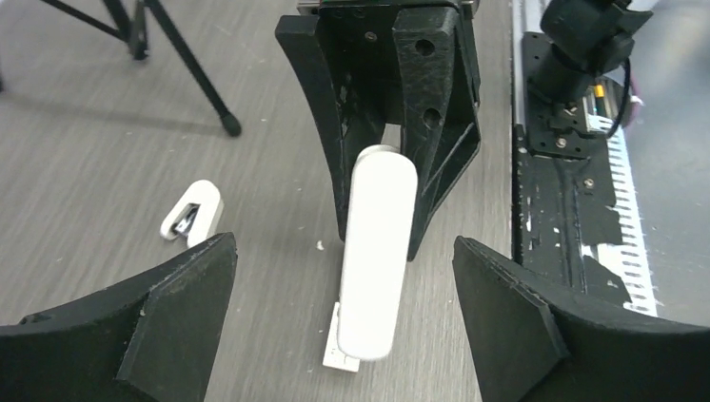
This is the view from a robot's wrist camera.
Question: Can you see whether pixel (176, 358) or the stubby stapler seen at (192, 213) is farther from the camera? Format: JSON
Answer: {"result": "stubby stapler seen at (192, 213)"}

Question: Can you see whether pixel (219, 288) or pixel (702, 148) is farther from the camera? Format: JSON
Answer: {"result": "pixel (702, 148)"}

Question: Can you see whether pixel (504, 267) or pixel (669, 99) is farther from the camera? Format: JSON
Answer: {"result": "pixel (669, 99)"}

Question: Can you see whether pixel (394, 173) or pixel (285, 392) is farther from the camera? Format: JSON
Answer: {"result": "pixel (285, 392)"}

